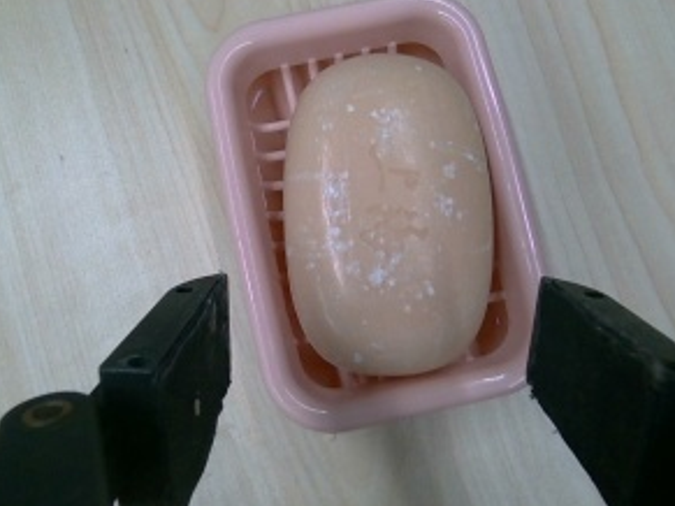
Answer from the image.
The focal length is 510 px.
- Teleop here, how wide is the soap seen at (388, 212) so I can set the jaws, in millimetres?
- 58 mm
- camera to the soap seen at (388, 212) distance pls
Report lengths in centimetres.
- 13.2 cm
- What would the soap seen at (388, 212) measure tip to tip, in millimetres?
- 89 mm
